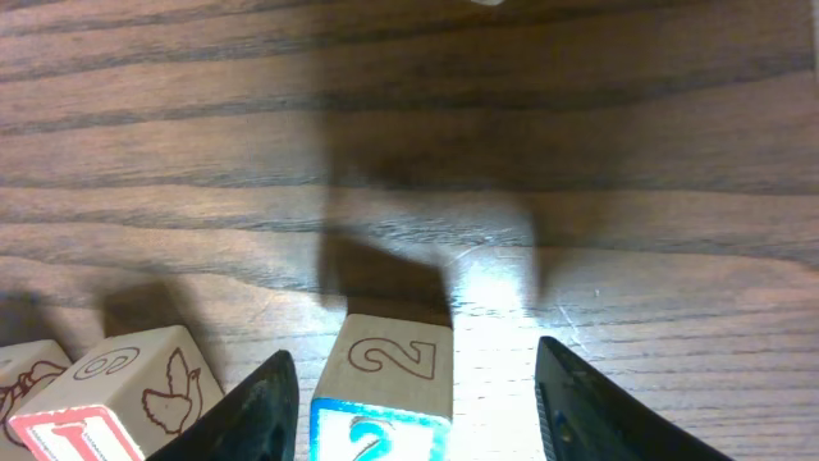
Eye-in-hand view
| L/R offset from the gripper to the plain tan block at (35,363) (cm; positive means right) | -10.9 |
| the plain tan block at (35,363) axial distance ahead of gripper (cm) | 2.1 |
